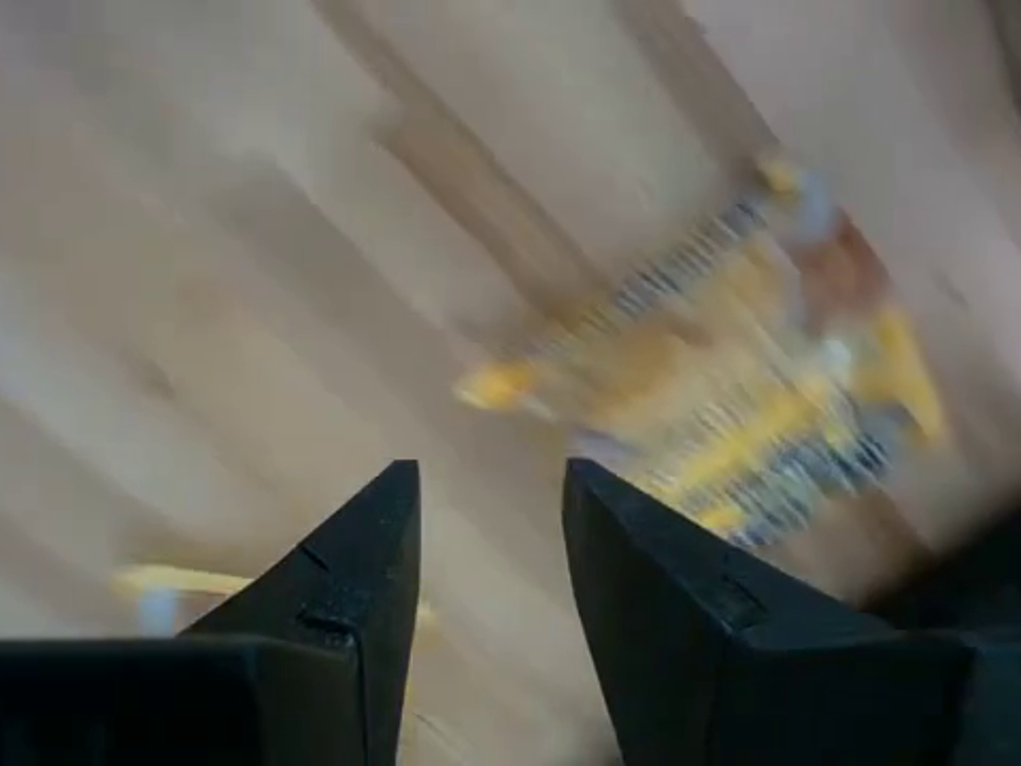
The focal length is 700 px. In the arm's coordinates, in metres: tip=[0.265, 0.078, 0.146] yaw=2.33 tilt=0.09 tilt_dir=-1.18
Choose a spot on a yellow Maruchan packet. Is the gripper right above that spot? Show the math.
Yellow Maruchan packet: at (732, 379)
Spot straight below the gripper: (503, 300)
Gap right in the picture ~ 0.075 m
Gap up in the picture ~ -0.019 m
Picture right, in the arm's axes = (cos(yaw), sin(yaw)) = (cos(2.33), sin(2.33)) = (-0.688, 0.725)
Picture up, in the arm's axes = (-sin(yaw), cos(yaw)) = (-0.725, -0.688)
Move = gap right * picture right + gap up * picture up = 0.075 * (-0.688, 0.725) + (-0.019) * (-0.725, -0.688) = (-0.038, 0.067) m
New position = tip + move = (0.265, 0.078) + (-0.038, 0.067) = (0.227, 0.145) m
Length of the move = sqrt((-0.038)**2 + 0.067**2) = 0.077 m
Lined up (within 0.02 m)? 0.077 >= 0.02, so no
